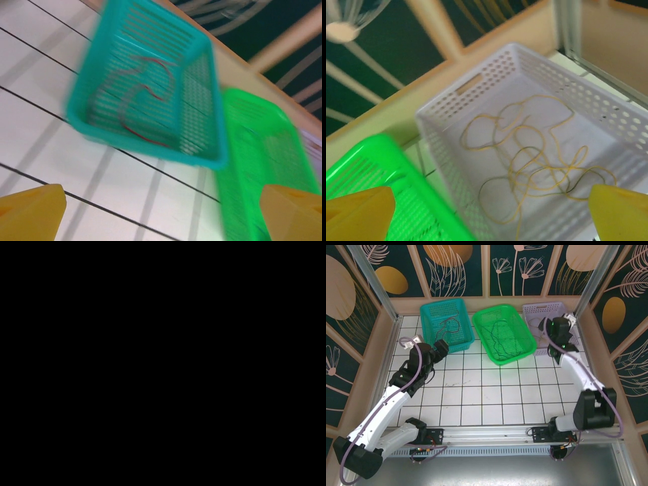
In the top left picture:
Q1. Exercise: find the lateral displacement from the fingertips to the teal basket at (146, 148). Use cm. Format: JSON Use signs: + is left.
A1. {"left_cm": 2.0}

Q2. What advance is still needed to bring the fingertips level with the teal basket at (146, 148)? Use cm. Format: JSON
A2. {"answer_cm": 15.4}

